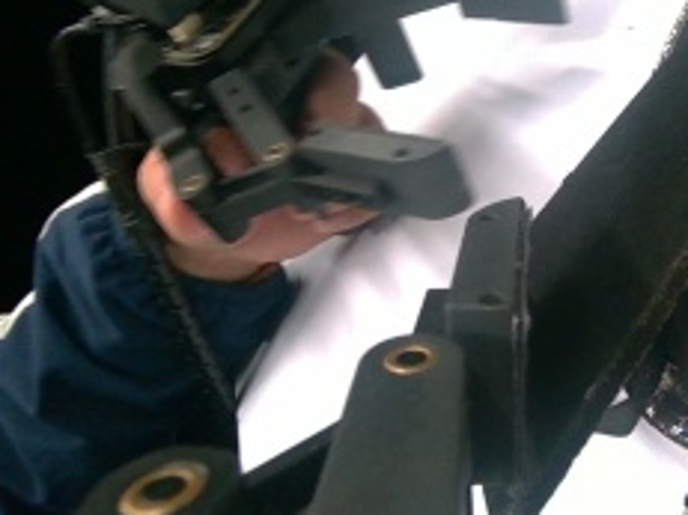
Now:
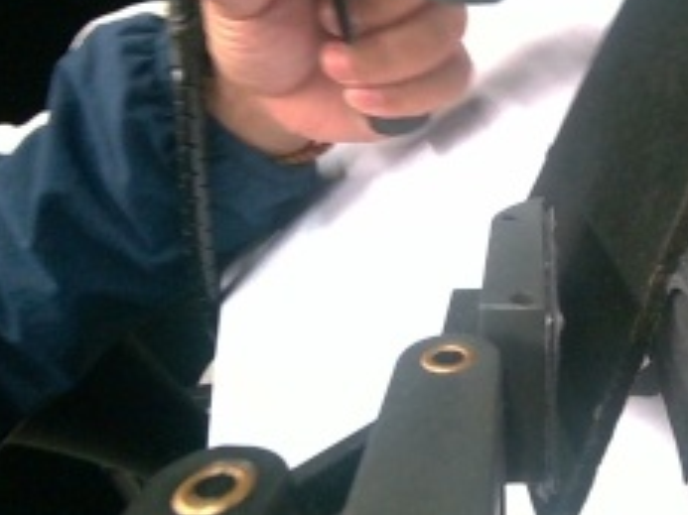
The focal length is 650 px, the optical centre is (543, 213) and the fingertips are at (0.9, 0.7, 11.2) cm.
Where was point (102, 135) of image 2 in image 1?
[84, 306]
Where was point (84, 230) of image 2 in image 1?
[87, 390]
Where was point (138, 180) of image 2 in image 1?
[125, 336]
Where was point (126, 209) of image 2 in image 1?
[121, 363]
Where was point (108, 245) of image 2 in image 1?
[111, 397]
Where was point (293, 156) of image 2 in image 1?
[258, 271]
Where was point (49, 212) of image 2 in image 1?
[50, 382]
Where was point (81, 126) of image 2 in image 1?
[64, 301]
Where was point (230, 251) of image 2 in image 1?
[232, 366]
